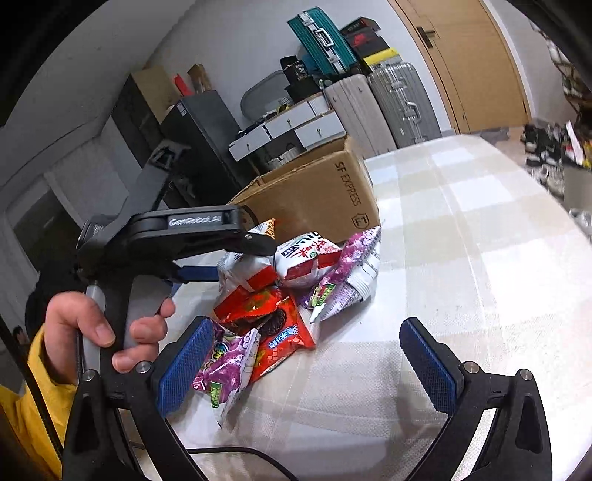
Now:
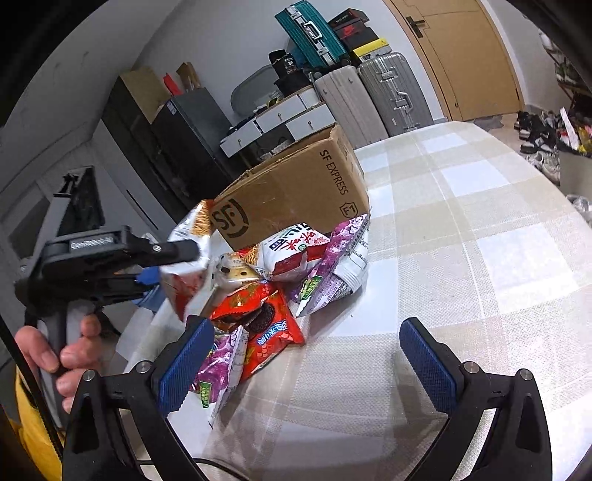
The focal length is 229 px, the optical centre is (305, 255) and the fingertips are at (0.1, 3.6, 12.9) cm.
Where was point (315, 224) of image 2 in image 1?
[326, 233]
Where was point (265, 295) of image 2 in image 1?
[277, 300]
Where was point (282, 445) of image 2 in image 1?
[289, 445]
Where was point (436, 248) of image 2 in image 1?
[442, 261]
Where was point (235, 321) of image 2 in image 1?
[248, 324]
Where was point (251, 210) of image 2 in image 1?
[263, 217]
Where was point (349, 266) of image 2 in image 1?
[361, 276]
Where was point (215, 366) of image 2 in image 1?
[226, 367]
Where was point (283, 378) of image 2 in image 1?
[292, 380]
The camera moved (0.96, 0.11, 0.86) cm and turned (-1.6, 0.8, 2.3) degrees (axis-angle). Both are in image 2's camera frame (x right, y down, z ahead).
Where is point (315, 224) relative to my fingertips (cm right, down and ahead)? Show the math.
Match in image 1: (326, 233)
Lens distortion: small
Without the rotation = (326, 233) rotated by (1.6, -0.8, -2.3) degrees = (322, 226)
Parallax in x = 322 - 315 = 7 px, too small to triangulate
Depth ≈ 27.0 cm
Right of the camera = (x - centre x) * depth / focal length = (315 - 305) * 27.0 / 229 = 1.2 cm
Down from the camera = (y - centre y) * depth / focal length = (224 - 255) * 27.0 / 229 = -3.7 cm
Offset = (right, down, depth) - fingertips = (1.2, -3.7, 27.0) - (0.1, 3.6, 12.9) = (1.1, -7.3, 14.1) cm
Would closing now pinch that exact spot? no
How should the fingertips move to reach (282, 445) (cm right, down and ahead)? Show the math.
Match in image 1: (289, 445)
Lens distortion: too large to triangulate
Depth ≈ 13.5 cm
Right of the camera ≈ -1.8 cm
Down from the camera ≈ 15.3 cm
Offset = (right, down, depth) - fingertips = (-1.8, 15.3, 13.5) - (0.1, 3.6, 12.9) = (-1.9, 11.7, 0.6) cm
Would closing now pinch that exact spot? no
